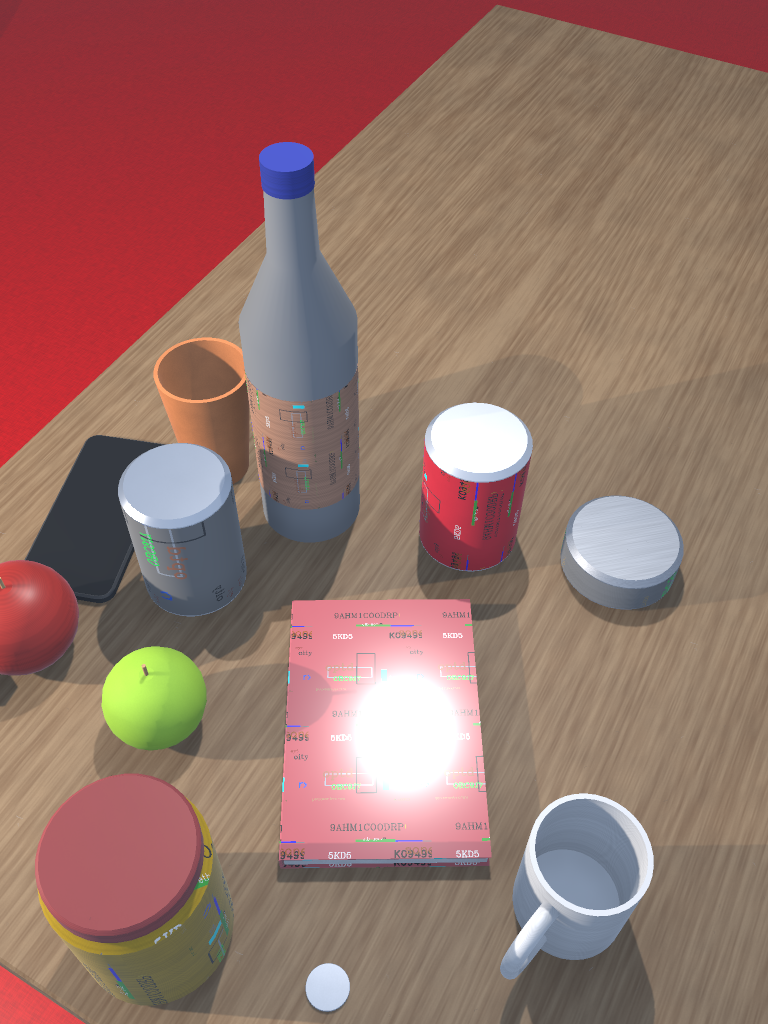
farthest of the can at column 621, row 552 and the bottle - The can.
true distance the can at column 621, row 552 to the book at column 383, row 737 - 21.8 cm.
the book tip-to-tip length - 18.3 cm.
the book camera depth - 63.8 cm.
